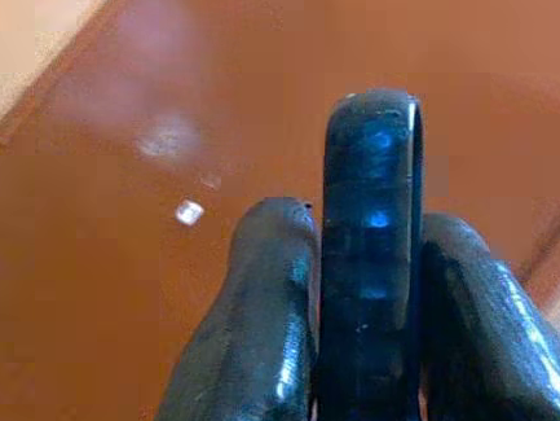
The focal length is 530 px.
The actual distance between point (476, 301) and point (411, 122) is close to one inch.
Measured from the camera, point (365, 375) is three inches away.
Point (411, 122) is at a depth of three inches.
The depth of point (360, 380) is three inches.
